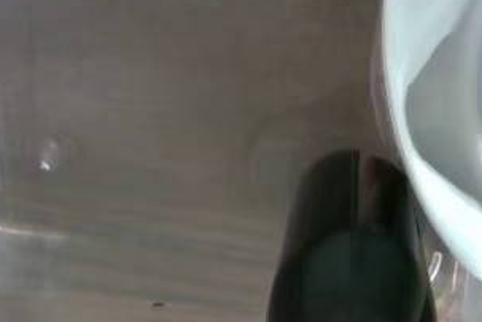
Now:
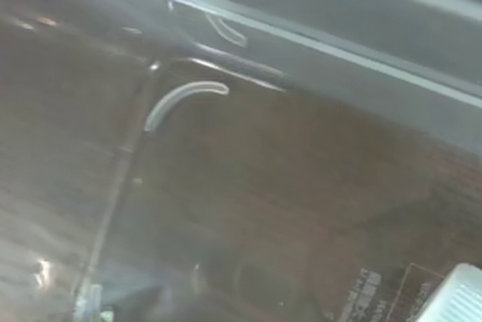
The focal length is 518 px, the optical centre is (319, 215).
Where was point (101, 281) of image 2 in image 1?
out of view
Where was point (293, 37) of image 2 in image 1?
out of view
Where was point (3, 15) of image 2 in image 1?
out of view
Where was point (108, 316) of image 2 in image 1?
out of view
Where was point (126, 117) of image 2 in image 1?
out of view
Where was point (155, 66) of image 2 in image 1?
out of view
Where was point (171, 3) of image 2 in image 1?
out of view
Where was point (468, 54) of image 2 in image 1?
out of view
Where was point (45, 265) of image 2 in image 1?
out of view
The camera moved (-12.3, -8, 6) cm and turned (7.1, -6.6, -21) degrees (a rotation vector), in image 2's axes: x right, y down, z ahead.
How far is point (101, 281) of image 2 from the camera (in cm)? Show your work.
In image 1: out of view, so can't triangulate
Estimated depth ≈ 17.7 cm
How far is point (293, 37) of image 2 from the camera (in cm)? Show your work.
In image 1: out of view, so can't triangulate
Estimated depth ≈ 15.5 cm
